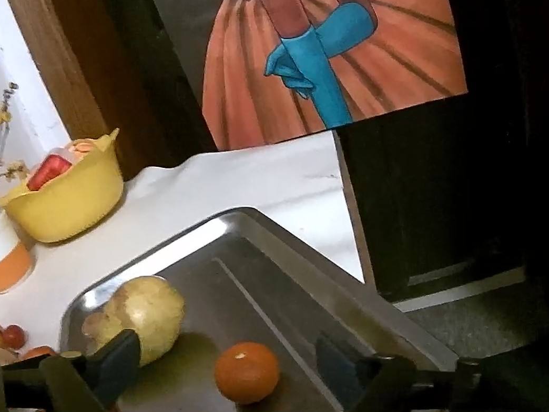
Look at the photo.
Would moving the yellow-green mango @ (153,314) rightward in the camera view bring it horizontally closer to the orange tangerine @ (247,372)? Yes
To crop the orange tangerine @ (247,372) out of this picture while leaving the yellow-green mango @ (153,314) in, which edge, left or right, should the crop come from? Right
